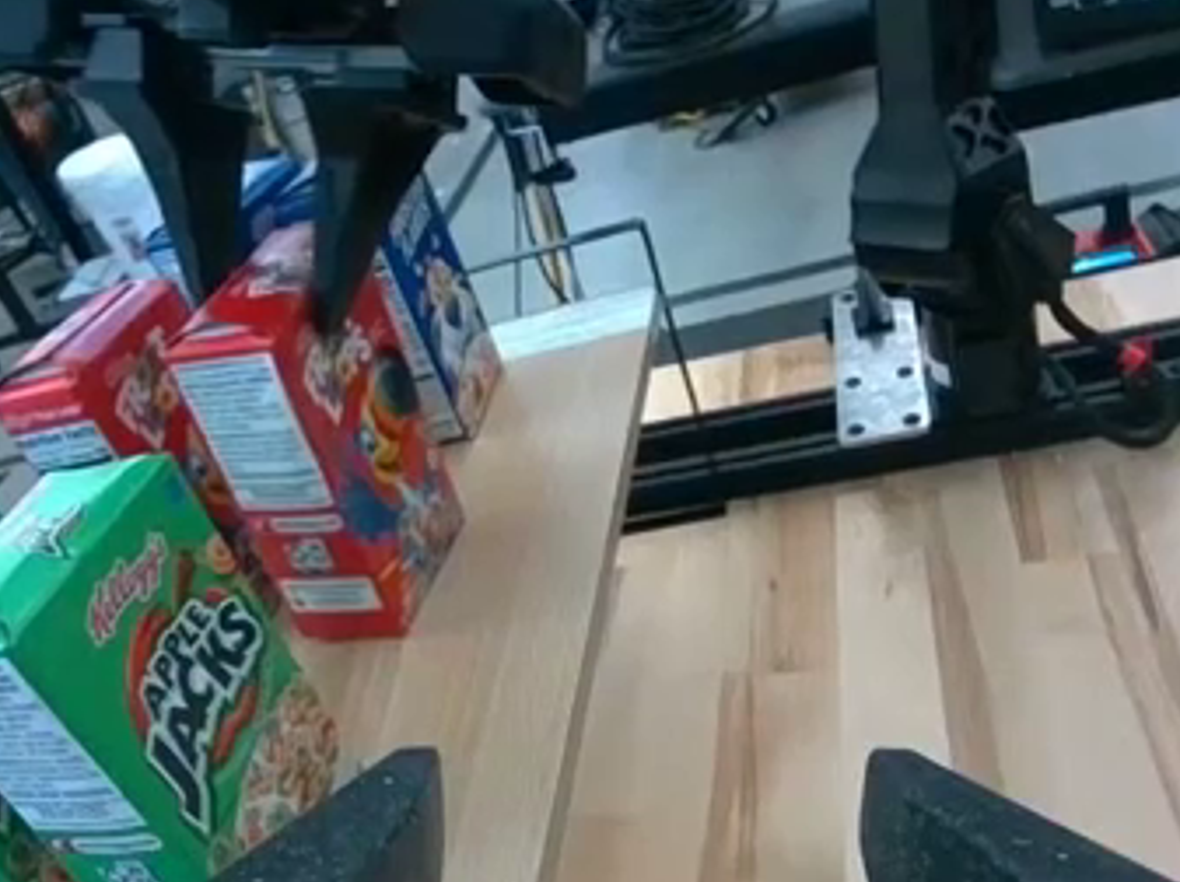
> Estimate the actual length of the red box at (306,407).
Approximately 133 millimeters.
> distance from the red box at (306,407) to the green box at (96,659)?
About 124 millimeters.
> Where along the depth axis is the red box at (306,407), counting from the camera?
It's 354 millimeters away.
